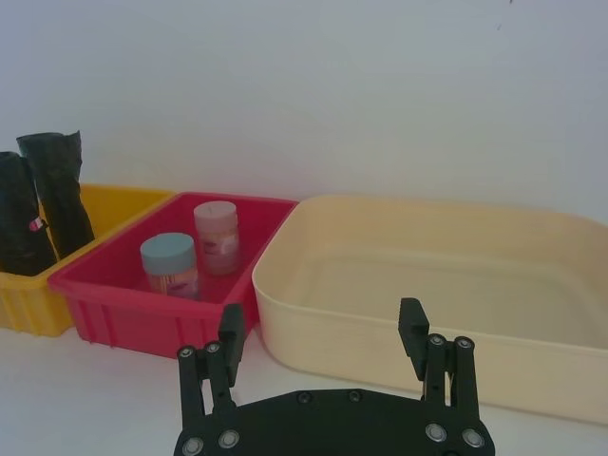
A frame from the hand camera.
For this image, is the camera closer to pixel (490,342) or not, when compared with pixel (445,200)? True or false?
=> true
how far is it pixel (45,342) to pixel (493,381)
=> From pixel (45,342) to pixel (493,381) it is 39.5 cm.
Depth check: which is nearer the camera, pixel (410,248) or pixel (113,151)?
=> Checking pixel (410,248) against pixel (113,151), the one with less depth is pixel (410,248).
Calculate the distance from pixel (410,248) to pixel (113,151).
=> Pixel (410,248) and pixel (113,151) sit about 49.3 cm from each other.
Let me know the depth of pixel (262,91).
=> The estimated depth of pixel (262,91) from the camera is 49.8 cm.
Pixel (45,342) or pixel (493,381), which one's closer?
=> Comparing pixel (493,381) with pixel (45,342), the nearer to the camera is pixel (493,381).
Let me check the distance from pixel (445,200) to pixel (490,342).
=> A string stretched from pixel (445,200) to pixel (490,342) would measure 26.3 cm.
